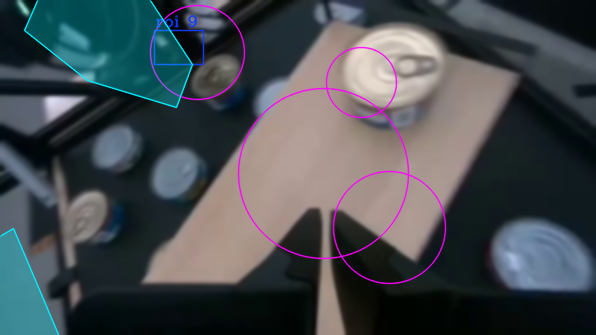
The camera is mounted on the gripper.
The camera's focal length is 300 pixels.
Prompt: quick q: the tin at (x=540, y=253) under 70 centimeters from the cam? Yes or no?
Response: yes

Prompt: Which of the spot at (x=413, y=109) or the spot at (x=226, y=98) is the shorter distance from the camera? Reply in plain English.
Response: Weighing the spot at (x=413, y=109) against the spot at (x=226, y=98) for camera distance, the nearer is the spot at (x=413, y=109).

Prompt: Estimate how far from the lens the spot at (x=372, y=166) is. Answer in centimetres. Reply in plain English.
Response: Looking through the camera, the spot at (x=372, y=166) is about 26.5 centimeters away.

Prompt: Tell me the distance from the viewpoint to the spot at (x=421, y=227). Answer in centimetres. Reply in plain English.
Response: The distance from the camera to the spot at (x=421, y=227) is 23.6 centimeters.

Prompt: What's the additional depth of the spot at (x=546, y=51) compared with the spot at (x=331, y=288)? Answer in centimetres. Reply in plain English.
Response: Seen from the camera, the spot at (x=546, y=51) lies further off than the spot at (x=331, y=288) by about 103.0 centimeters.

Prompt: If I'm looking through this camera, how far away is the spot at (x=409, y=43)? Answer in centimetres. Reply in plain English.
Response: The z-distance from the camera to the spot at (x=409, y=43) is 25.0 centimeters.

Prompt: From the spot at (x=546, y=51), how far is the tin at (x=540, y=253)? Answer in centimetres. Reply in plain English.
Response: Between the spot at (x=546, y=51) and the tin at (x=540, y=253), the distance is 138.5 centimeters.

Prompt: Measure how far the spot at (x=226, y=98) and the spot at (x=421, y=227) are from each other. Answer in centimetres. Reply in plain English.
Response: Straight-line distance, the spot at (x=226, y=98) to the spot at (x=421, y=227): 38.3 centimeters.

